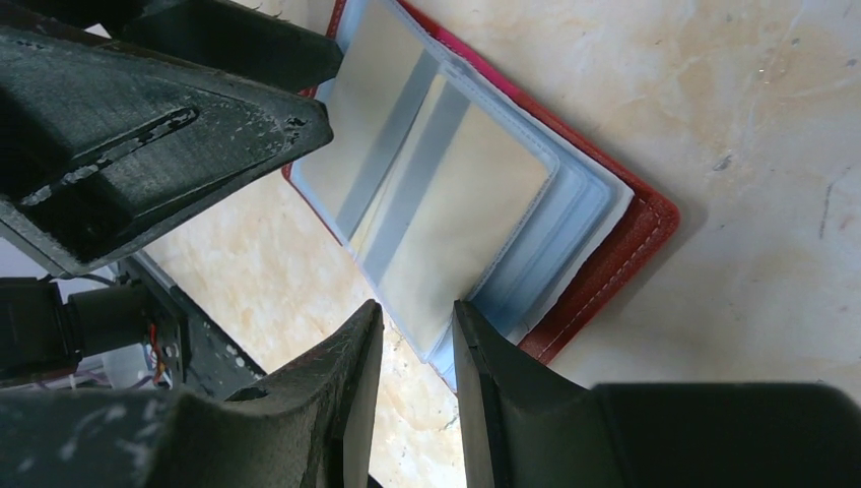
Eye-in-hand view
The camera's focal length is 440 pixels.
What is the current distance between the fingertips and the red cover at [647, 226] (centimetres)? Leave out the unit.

7.4

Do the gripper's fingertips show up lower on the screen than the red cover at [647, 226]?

yes

